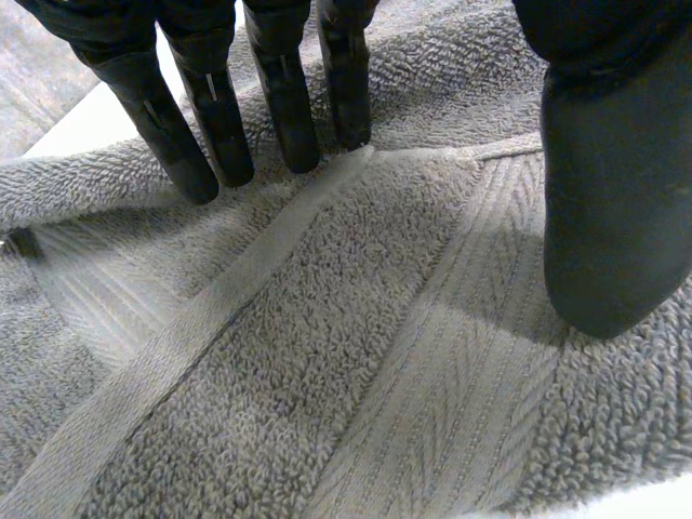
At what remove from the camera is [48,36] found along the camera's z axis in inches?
18.07

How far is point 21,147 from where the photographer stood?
0.455 m

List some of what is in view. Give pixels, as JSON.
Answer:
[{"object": "towel", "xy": [356, 357]}]

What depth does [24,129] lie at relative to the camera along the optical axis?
0.455m

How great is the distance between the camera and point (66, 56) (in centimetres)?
47.5

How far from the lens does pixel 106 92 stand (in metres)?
0.473

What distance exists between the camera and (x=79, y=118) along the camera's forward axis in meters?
0.455

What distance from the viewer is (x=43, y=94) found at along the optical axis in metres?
0.463
